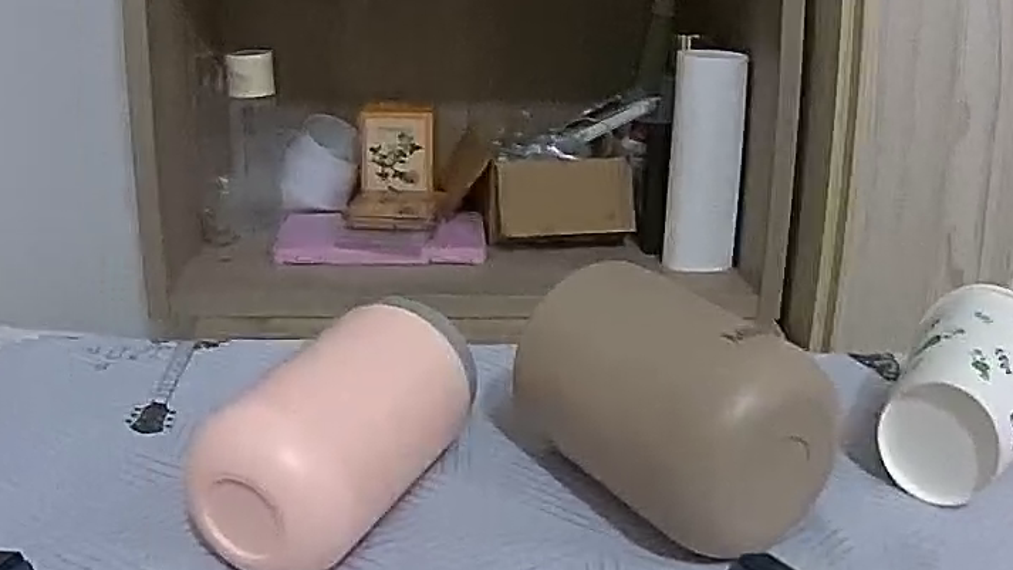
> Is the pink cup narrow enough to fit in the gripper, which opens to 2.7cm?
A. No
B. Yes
A
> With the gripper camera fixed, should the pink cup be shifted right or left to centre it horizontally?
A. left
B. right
B
